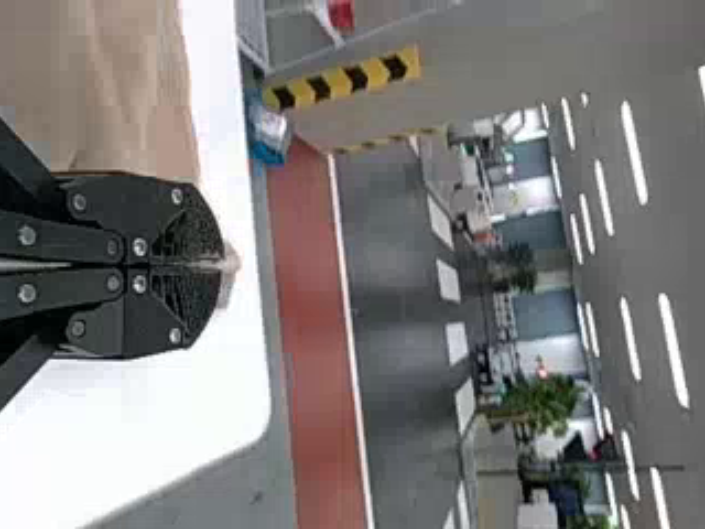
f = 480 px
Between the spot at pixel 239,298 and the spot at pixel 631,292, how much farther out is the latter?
6.53 meters.

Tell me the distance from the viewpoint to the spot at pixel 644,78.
2.40 meters.

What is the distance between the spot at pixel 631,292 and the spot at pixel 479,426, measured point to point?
3.14 meters.

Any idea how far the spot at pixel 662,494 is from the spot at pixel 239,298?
8.56 meters.

